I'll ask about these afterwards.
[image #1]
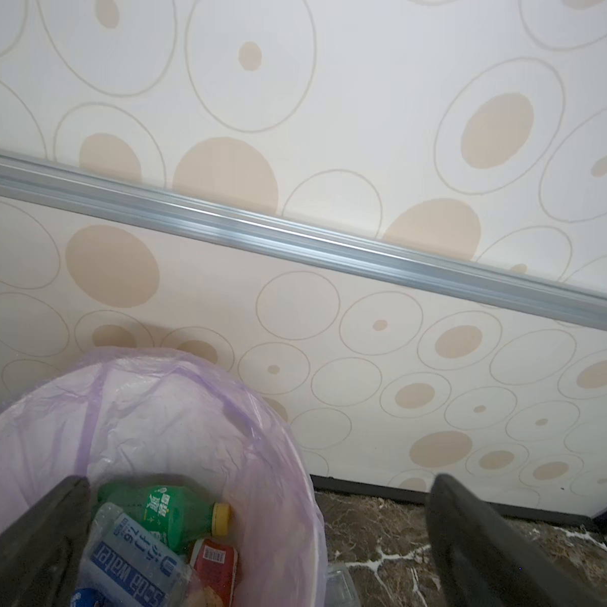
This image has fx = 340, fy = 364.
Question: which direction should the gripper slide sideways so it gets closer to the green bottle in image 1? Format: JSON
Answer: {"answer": "left"}

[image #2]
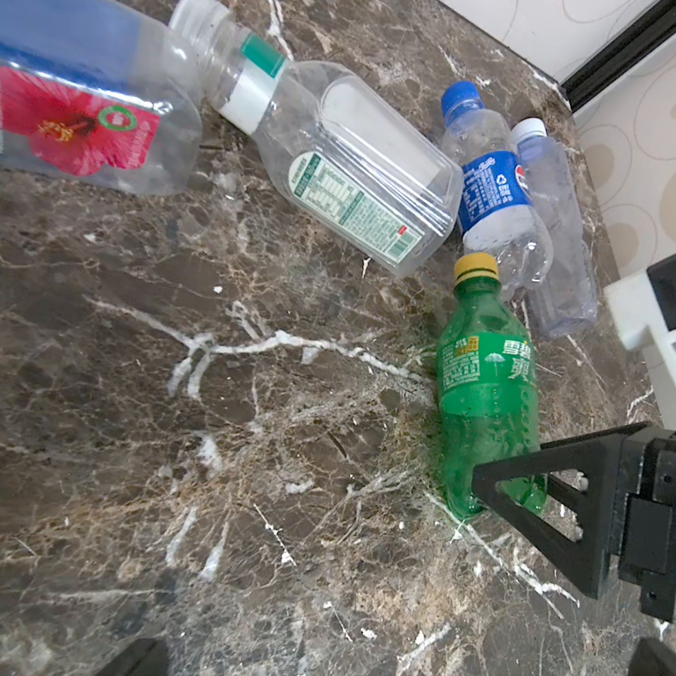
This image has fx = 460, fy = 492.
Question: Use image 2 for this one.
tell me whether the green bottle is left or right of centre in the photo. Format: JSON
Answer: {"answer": "right"}

